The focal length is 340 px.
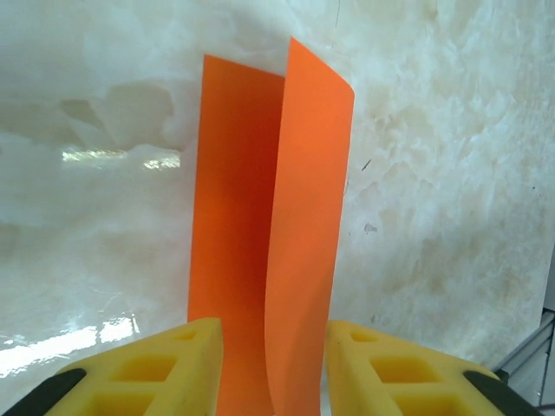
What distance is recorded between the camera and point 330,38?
0.587 ft

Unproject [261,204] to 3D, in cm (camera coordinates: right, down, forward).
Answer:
(-0.5, -0.3, 16.9)

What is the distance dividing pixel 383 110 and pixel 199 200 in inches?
5.28

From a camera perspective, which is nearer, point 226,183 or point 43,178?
point 43,178

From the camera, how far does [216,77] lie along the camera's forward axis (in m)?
0.145

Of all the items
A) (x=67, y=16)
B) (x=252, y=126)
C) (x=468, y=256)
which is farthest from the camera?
(x=468, y=256)

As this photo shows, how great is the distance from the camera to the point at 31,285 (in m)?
0.118

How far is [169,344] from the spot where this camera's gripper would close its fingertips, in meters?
0.031

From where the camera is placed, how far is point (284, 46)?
0.162m

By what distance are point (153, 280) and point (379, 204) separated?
152 mm

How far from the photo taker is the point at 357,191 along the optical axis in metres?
0.213

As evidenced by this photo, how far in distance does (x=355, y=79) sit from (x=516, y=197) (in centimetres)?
29.1

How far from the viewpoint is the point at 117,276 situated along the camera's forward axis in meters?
0.135

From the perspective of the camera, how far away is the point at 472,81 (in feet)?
0.904

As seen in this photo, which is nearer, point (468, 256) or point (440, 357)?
point (440, 357)

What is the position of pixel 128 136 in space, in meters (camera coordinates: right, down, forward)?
(-0.054, -0.028, 0.128)

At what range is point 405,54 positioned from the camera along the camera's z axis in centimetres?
21.8

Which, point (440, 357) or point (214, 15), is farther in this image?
point (214, 15)

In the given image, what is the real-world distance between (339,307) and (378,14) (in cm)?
18.0

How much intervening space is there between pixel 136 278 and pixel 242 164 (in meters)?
0.068

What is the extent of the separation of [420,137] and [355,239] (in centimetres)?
9.1

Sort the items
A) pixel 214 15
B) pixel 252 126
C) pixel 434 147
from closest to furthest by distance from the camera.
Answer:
pixel 214 15, pixel 252 126, pixel 434 147

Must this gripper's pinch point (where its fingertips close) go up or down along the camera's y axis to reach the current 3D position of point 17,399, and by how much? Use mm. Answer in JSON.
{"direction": "down", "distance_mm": 33}

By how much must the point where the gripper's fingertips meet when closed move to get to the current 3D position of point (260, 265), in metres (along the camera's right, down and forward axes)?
(-0.007, -0.007, 0.079)

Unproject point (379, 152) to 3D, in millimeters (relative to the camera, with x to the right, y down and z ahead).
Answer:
(69, -38, 219)

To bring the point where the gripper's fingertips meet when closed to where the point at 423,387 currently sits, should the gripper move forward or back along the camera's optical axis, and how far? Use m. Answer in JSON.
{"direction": "back", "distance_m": 0.036}

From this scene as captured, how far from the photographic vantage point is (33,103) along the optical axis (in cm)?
10.9
